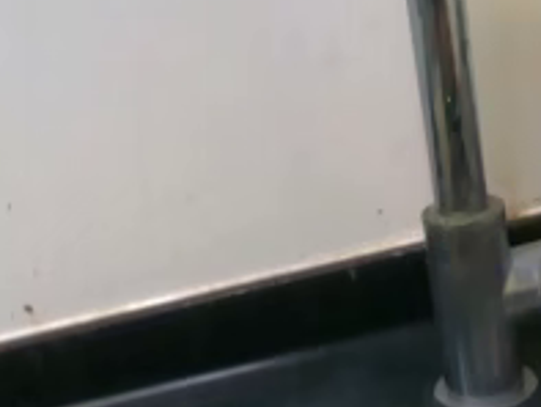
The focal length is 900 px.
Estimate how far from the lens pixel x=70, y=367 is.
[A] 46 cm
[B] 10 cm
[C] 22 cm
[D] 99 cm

A

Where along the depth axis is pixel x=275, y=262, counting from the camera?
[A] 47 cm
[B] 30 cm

A

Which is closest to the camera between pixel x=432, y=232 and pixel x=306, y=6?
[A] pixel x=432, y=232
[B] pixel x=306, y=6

A

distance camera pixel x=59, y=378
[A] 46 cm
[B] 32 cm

A

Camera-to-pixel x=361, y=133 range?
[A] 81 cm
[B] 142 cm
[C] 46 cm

C

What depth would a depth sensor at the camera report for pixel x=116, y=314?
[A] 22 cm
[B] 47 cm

B

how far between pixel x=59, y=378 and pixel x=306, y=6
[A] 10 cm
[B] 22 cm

B

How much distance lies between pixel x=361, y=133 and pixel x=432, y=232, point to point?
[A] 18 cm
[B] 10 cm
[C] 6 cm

B

